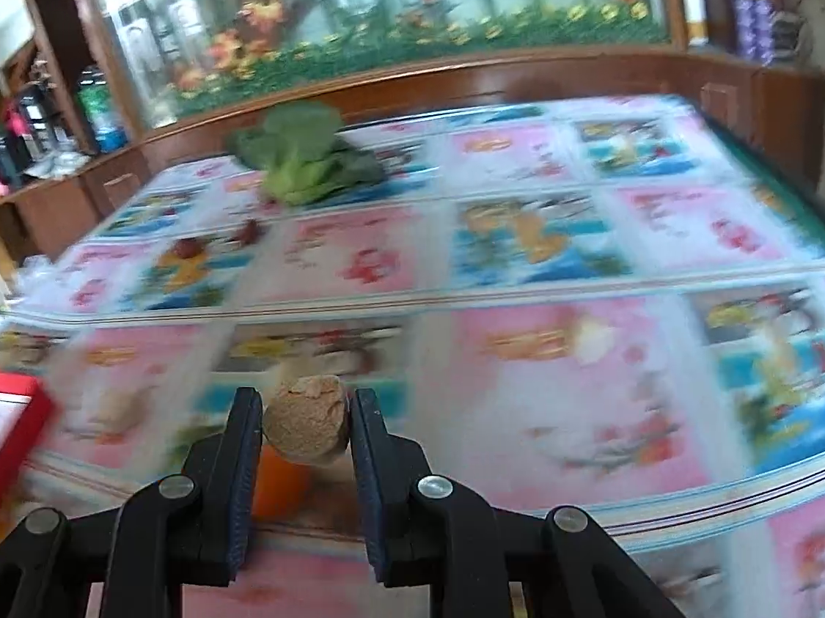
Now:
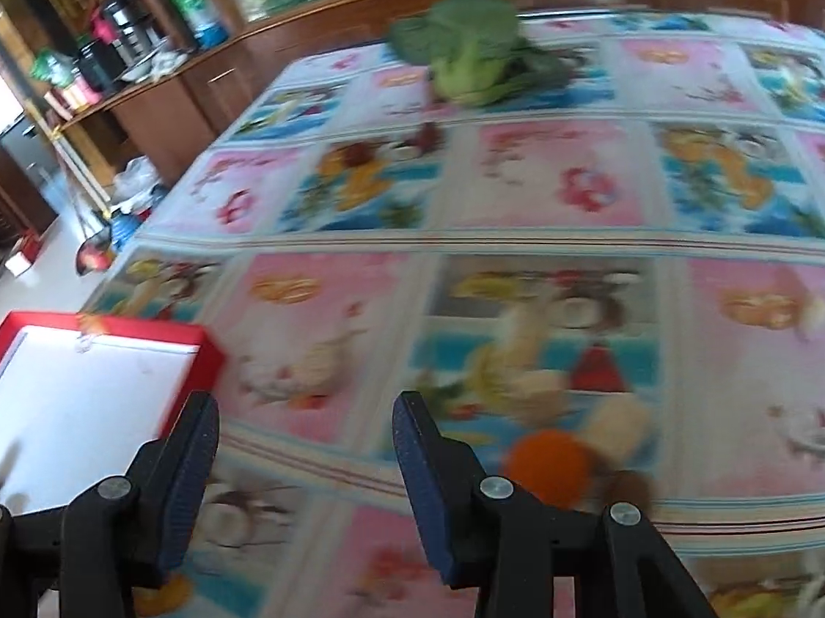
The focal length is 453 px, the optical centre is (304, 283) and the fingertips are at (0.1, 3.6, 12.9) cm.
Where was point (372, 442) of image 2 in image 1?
[146, 467]
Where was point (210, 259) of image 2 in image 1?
[61, 332]
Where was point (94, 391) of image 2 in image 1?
out of view
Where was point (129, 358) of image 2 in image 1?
out of view
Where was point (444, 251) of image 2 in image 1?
[236, 321]
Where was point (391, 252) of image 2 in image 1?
[196, 324]
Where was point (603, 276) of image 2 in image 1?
[364, 333]
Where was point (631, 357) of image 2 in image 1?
[378, 395]
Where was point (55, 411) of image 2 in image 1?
out of view
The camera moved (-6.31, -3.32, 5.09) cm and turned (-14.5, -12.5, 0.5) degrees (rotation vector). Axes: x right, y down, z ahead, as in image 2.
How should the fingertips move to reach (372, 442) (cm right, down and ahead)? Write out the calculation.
Match in image 1: (146, 467)
Lens distortion: too large to triangulate
Depth ≈ 19.9 cm
Right of the camera ≈ 3.1 cm
Down from the camera ≈ 7.3 cm
From the fingertips = (right, down, depth) − fingertips = (3.1, 7.3, 19.9) − (0.1, 3.6, 12.9) = (3.0, 3.7, 7.0) cm
Is that point where the fingertips would close? no
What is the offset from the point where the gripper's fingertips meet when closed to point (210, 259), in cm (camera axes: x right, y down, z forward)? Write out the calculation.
Match in image 1: (61, 332)
Lens distortion: too large to triangulate
Depth ≈ 36.5 cm
Right of the camera = (x − centre x) × depth / focal length = (210 − 304) × 36.5 / 453 = -7.6 cm
Down from the camera = (y − centre y) × depth / focal length = (259 − 283) × 36.5 / 453 = -1.9 cm
From the fingertips = (right, down, depth) − fingertips = (-7.6, -1.9, 36.5) − (0.1, 3.6, 12.9) = (-7.7, -5.5, 23.6) cm
Is that point where the fingertips would close? no
